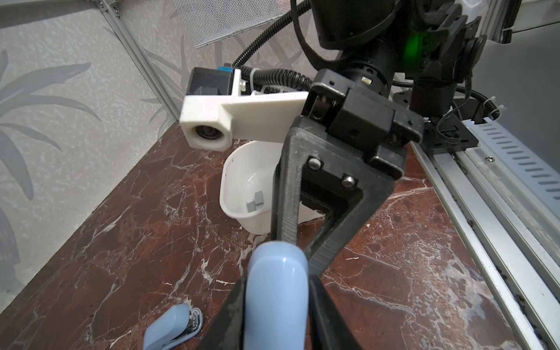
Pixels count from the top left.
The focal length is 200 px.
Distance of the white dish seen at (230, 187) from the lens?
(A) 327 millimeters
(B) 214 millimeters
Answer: (A) 327 millimeters
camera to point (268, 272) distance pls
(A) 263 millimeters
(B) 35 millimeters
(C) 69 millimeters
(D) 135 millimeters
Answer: (C) 69 millimeters
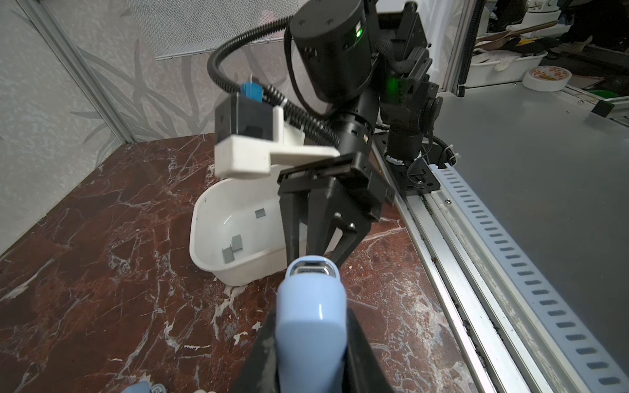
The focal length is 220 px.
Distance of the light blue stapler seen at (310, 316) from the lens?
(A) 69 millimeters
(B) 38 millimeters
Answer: (A) 69 millimeters
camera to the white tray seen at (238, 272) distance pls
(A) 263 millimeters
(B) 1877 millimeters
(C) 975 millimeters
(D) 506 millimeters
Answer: (A) 263 millimeters
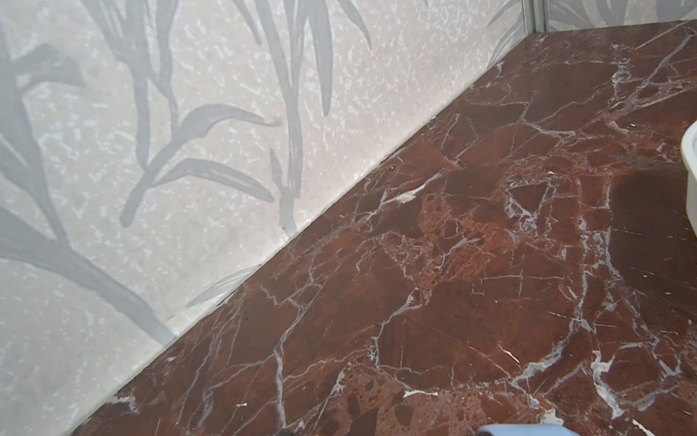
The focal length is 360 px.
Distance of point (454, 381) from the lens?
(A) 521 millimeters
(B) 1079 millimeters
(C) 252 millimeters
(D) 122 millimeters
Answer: (C) 252 millimeters
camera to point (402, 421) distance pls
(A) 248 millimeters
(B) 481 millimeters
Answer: (A) 248 millimeters
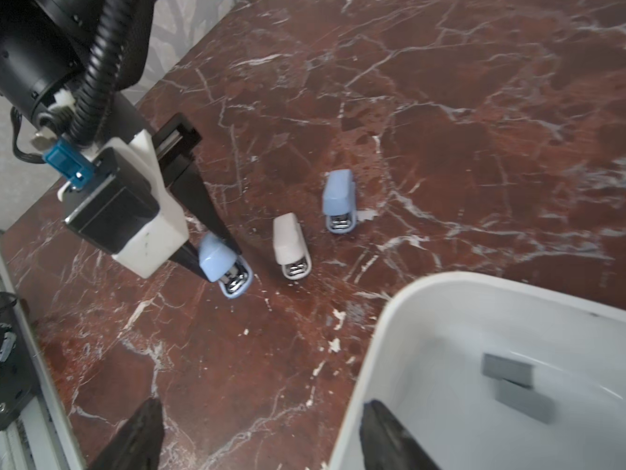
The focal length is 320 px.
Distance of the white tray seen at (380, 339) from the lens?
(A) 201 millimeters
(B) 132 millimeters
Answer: (A) 201 millimeters
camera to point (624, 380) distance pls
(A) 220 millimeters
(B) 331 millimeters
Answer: (A) 220 millimeters
